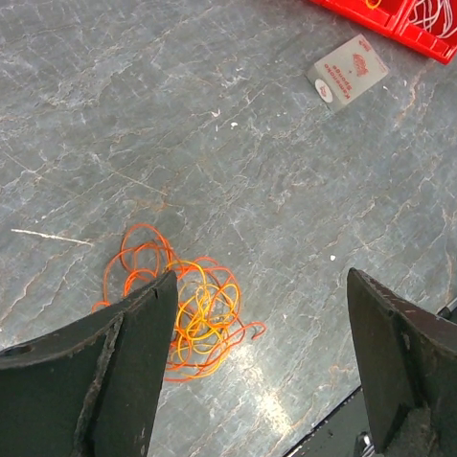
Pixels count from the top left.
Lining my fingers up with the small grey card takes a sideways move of 11.4 cm right.
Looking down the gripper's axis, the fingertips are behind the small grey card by 40.7 cm.
